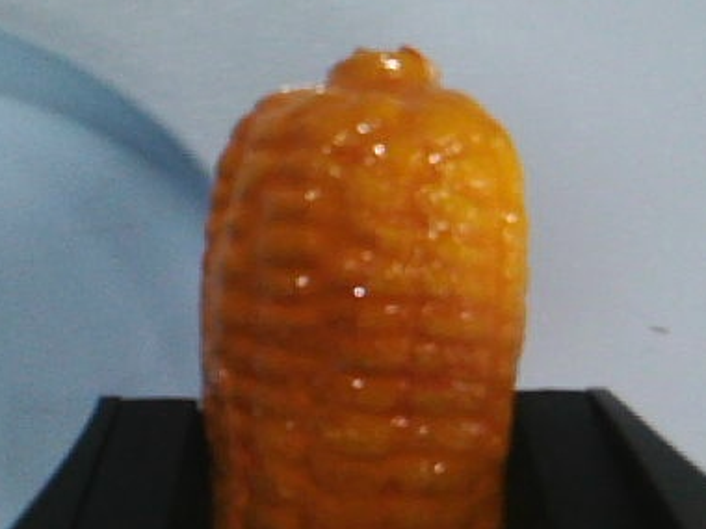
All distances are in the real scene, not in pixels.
measured distance the spot at (705, 451) to the spot at (86, 104): 0.159 meters
depth offset the spot at (86, 104) relative to the spot at (496, 273): 0.098 meters
deeper of the spot at (530, 314) and the spot at (277, 435): The spot at (530, 314)
the spot at (482, 136) vs the spot at (705, 451) closest: The spot at (482, 136)
the spot at (277, 435) to the spot at (404, 316) dist: 0.019 meters
the spot at (404, 316) depth (from camera): 0.098 meters
the spot at (496, 273) to the spot at (482, 136) straight line: 0.016 meters
